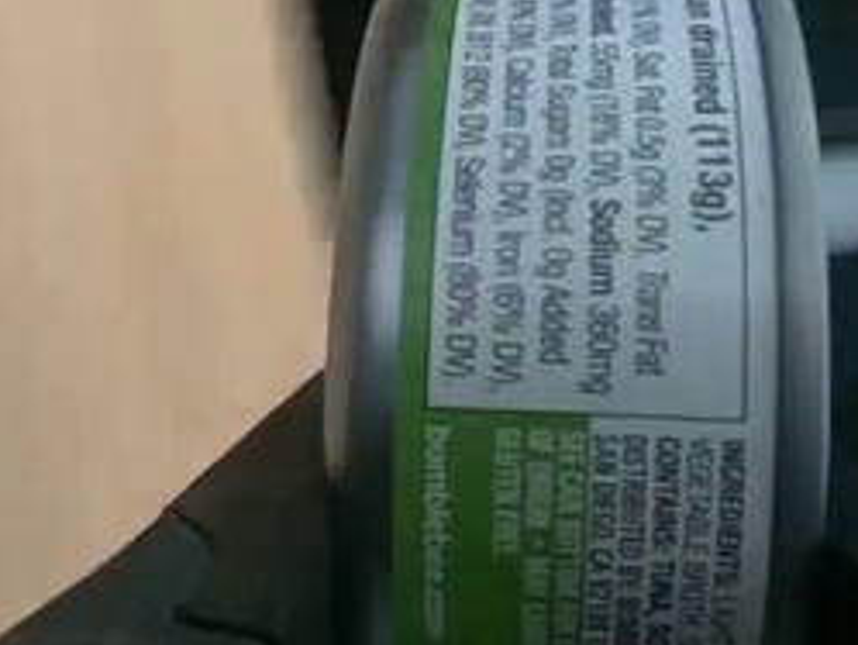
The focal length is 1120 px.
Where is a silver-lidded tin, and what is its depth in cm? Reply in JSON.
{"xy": [577, 319], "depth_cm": 7.4}
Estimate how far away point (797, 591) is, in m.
0.07
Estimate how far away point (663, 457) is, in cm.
7.3
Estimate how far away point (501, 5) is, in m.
0.09
